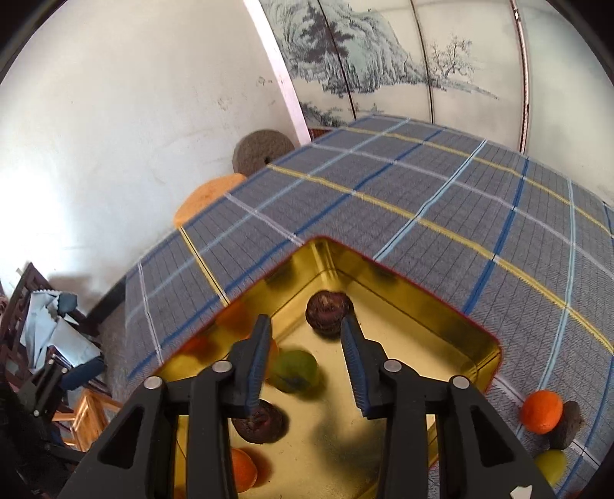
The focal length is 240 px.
### Please report the distance between the lens and the point at (378, 422). No need to be exact. Tell me briefly.
The point at (378, 422) is at a depth of 5 inches.

### Please report the distance between the lens and the point at (385, 362). No need to be exact. Tell me briefly.
The point at (385, 362) is at a depth of 3 inches.

### Please report the distance between the lens and the point at (258, 451). No need to be exact. Tell me briefly.
The point at (258, 451) is at a depth of 5 inches.

### Please report the distance between the lens and the point at (112, 355). No need to be exact. Tell me briefly.
The point at (112, 355) is at a depth of 42 inches.

### Please report the distance between the lens and the point at (213, 230). No need to be exact. Tell me briefly.
The point at (213, 230) is at a depth of 14 inches.

### Please report the distance between the lens and the point at (293, 194). No need to be exact. Tell me briefly.
The point at (293, 194) is at a depth of 14 inches.

### what depth is the point at (213, 122) at
No need to be exact. Tell me briefly.
The point at (213, 122) appears at a camera distance of 50 inches.

